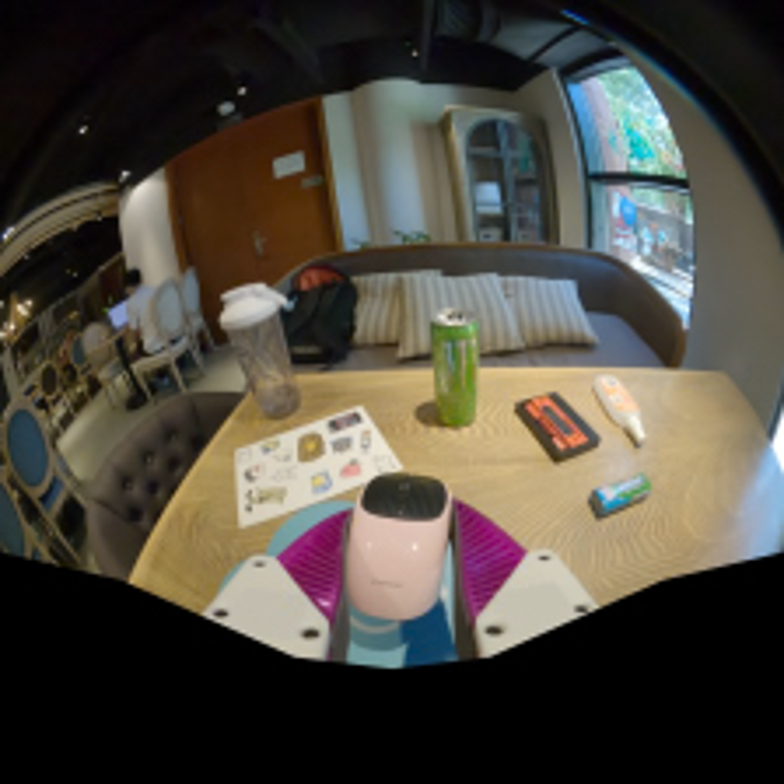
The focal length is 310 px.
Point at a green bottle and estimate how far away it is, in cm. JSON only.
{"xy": [456, 337], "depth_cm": 33.9}
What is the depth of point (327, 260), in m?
1.50
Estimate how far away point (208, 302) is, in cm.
295.5
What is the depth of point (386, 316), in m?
1.22
